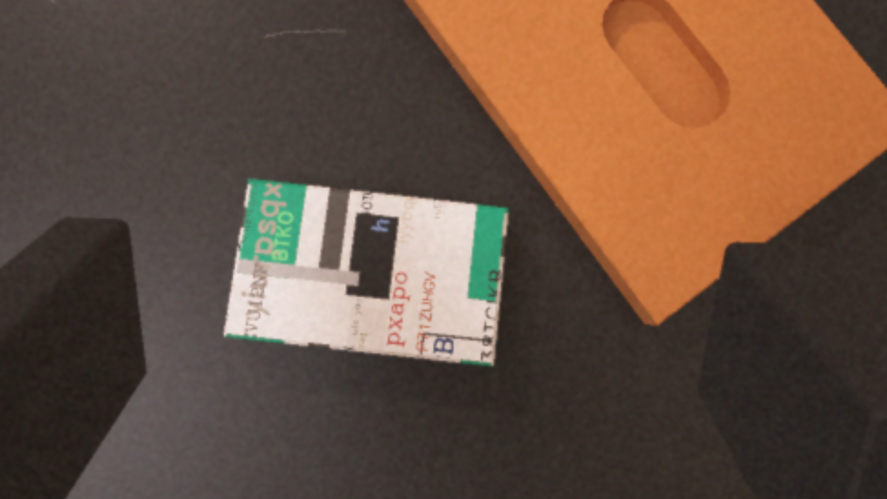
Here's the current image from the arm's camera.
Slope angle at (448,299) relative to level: 0 deg
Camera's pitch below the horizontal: 85 deg
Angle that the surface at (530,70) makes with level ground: 0 deg
